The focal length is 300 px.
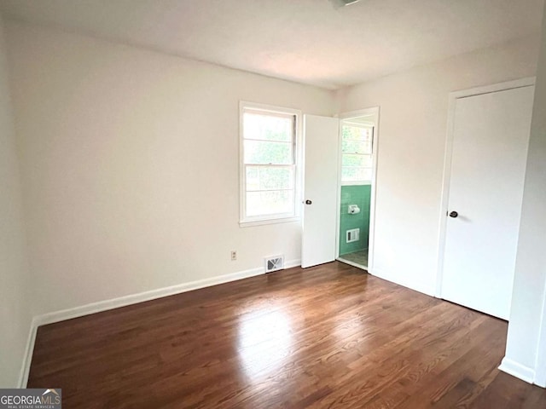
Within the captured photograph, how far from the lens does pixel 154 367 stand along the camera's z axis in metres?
2.03

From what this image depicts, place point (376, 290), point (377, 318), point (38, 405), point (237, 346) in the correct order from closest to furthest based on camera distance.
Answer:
point (38, 405)
point (237, 346)
point (377, 318)
point (376, 290)

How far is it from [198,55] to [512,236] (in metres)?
3.36

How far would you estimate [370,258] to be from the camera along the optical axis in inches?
153

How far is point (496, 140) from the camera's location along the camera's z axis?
2641 mm

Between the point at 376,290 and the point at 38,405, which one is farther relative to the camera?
the point at 376,290

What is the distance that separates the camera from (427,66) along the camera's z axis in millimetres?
3113

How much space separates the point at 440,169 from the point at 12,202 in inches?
144

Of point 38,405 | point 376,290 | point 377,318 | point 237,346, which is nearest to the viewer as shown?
point 38,405

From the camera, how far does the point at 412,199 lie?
11.0 ft

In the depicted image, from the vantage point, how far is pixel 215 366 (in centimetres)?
203

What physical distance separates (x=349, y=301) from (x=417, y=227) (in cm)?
114

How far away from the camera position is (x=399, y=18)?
2.17 metres

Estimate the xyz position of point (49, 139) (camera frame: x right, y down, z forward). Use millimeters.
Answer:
(-1846, -540, 2461)

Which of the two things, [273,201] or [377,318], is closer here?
[377,318]

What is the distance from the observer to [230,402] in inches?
67.7

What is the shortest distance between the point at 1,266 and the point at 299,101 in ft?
11.2

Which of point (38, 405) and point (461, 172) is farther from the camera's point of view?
point (461, 172)

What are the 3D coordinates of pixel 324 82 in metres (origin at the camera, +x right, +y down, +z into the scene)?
(0.66, -1.58, 3.83)

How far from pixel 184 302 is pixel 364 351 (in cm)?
176

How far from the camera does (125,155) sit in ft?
9.18

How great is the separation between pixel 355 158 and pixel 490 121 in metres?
2.07

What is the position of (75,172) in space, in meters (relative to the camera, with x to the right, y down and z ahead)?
(-1.71, -0.28, 2.58)
